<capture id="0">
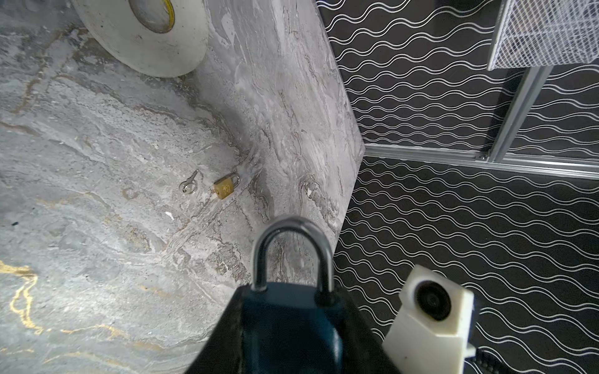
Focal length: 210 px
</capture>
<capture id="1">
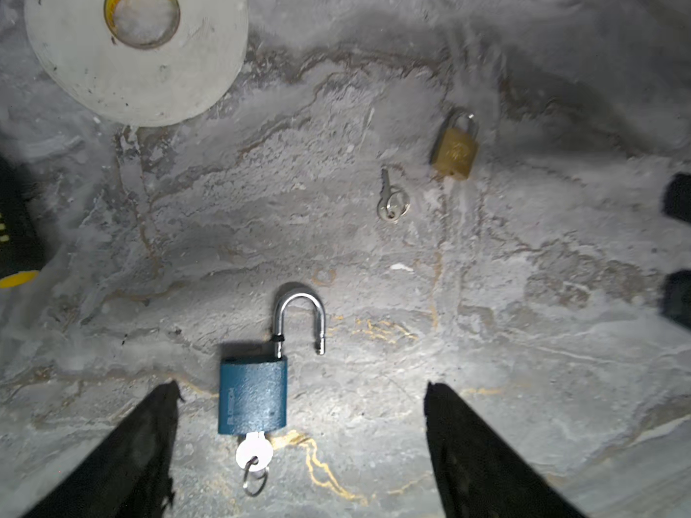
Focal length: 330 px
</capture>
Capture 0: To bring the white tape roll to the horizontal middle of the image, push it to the right.
